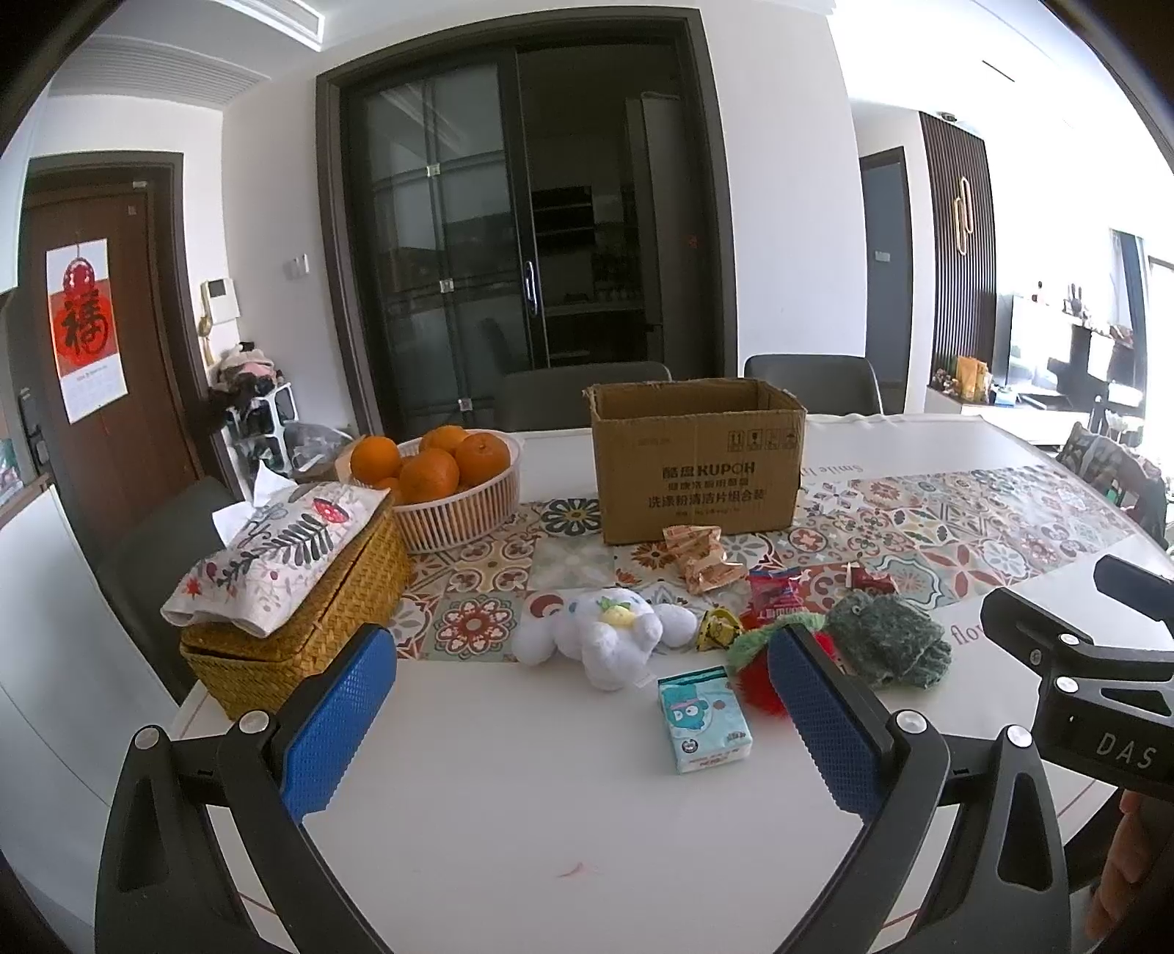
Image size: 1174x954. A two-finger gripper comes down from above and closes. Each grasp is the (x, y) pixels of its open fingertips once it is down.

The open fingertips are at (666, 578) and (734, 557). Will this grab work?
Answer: Yes

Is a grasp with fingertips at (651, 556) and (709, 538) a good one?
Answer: No

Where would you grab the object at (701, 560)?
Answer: [[668, 572], [729, 555]]

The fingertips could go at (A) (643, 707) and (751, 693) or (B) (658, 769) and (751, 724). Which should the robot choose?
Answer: B

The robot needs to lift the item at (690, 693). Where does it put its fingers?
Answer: [[647, 719], [758, 746]]

